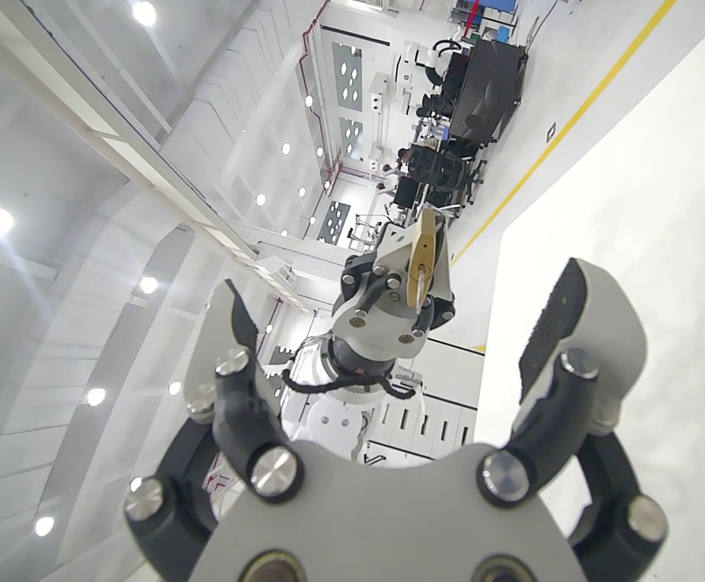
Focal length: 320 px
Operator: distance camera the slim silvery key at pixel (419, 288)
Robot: 0.7 ft
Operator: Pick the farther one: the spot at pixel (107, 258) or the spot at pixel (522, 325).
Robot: The spot at pixel (107, 258)
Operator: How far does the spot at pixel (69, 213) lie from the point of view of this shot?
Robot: 11.2 ft
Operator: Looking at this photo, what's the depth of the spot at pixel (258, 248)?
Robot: 18.9 ft
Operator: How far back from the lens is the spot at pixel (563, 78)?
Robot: 7.3 ft
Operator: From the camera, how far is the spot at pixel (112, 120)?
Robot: 8.3 ft
